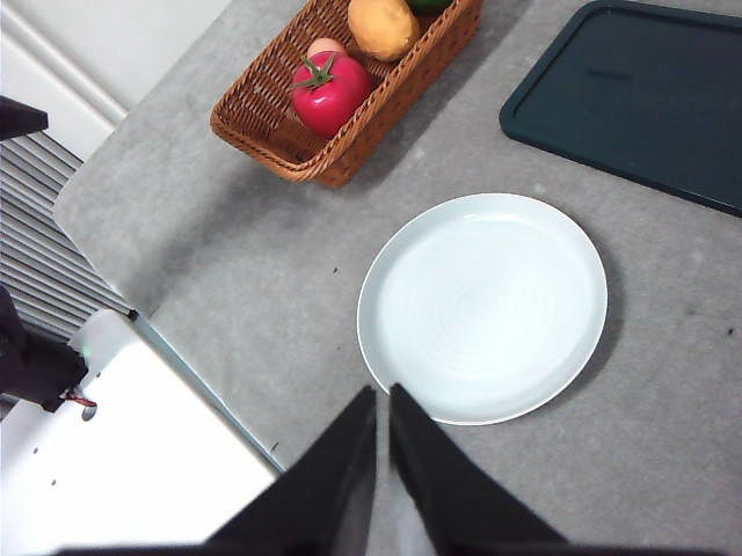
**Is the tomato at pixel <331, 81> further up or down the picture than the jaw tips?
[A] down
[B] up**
[B]

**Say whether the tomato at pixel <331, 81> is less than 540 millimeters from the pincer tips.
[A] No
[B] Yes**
[B]

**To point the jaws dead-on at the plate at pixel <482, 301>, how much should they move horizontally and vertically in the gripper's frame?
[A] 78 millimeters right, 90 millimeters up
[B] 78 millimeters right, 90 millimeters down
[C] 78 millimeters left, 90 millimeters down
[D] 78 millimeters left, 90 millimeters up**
[B]

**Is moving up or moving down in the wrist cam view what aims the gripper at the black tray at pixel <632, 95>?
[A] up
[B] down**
[A]

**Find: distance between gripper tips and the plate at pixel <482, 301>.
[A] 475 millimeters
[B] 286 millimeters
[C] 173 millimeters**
[B]

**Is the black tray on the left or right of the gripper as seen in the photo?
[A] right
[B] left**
[A]

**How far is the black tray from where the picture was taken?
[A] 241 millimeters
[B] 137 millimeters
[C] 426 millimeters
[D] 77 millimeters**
[C]

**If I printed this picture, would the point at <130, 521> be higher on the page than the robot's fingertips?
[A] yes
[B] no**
[B]

